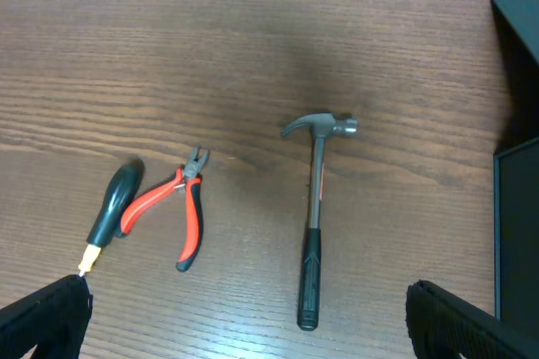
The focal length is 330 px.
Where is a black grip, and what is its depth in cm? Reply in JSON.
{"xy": [311, 266], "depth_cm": 26.9}
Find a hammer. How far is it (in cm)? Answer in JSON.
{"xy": [326, 126], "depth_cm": 29.0}
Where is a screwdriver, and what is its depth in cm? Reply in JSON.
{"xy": [121, 191], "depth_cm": 28.6}
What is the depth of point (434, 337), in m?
0.082
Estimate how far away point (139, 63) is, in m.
0.331
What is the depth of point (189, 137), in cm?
31.0
